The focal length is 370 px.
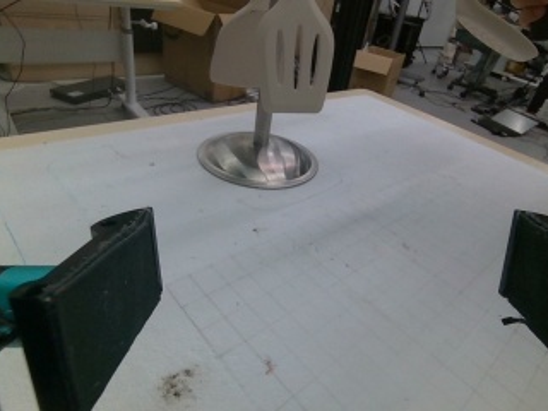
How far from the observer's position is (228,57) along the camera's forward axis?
41.4 centimetres

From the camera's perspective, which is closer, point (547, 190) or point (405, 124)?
point (547, 190)

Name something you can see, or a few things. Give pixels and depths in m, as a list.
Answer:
- slotted turner [276, 52]: 0.343 m

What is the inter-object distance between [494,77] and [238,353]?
13.791ft

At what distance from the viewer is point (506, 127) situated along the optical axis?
2.779 meters

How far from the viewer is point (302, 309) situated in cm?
27.7

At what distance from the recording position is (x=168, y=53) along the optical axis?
7.974 feet

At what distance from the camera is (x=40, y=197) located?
1.137ft

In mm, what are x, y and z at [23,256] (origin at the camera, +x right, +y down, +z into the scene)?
(-187, 38, 286)

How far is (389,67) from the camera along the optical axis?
2.491 m

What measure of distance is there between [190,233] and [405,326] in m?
0.193

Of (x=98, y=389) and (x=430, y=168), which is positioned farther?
(x=430, y=168)

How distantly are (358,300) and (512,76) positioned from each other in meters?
4.142

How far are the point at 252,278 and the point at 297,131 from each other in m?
0.323

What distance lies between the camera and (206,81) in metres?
2.304

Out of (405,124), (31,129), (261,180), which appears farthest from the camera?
(31,129)

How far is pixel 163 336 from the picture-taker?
24.5 centimetres

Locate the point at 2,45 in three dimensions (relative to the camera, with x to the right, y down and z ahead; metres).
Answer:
(-1.150, -0.681, 1.629)
